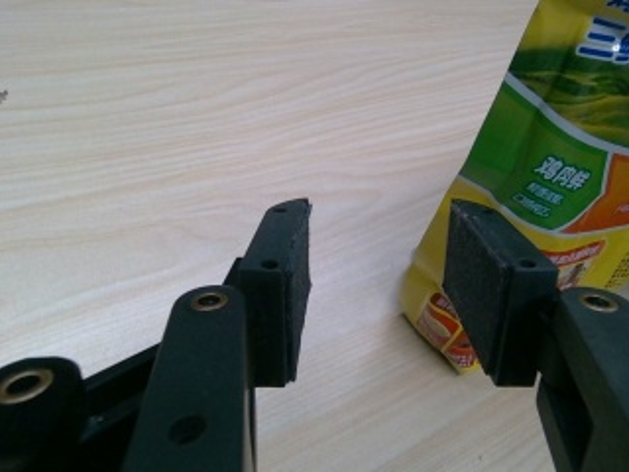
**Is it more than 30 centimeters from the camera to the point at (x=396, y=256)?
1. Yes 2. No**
2

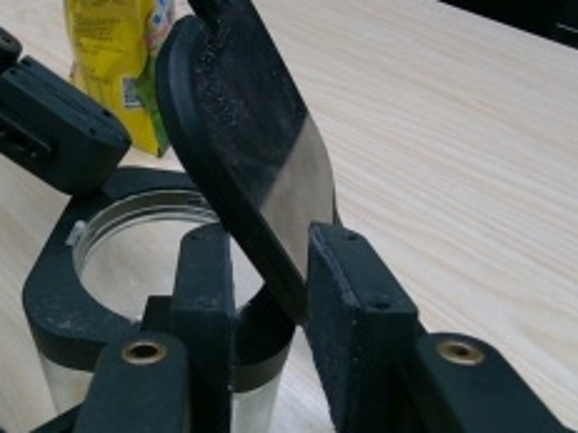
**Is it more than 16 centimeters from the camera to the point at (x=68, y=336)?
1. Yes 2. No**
2

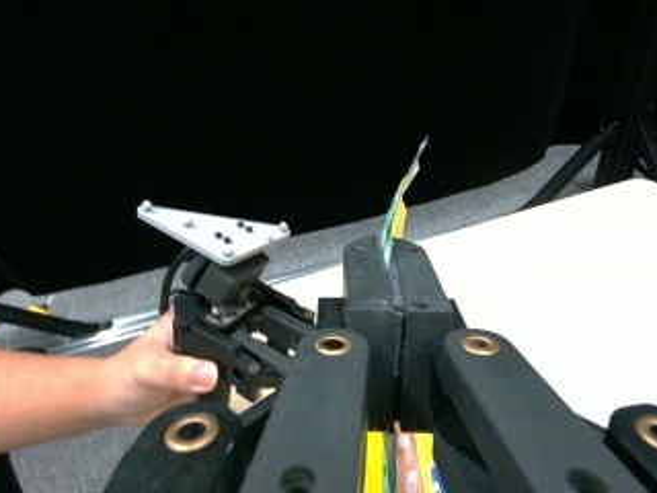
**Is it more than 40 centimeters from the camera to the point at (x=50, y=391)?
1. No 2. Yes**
1

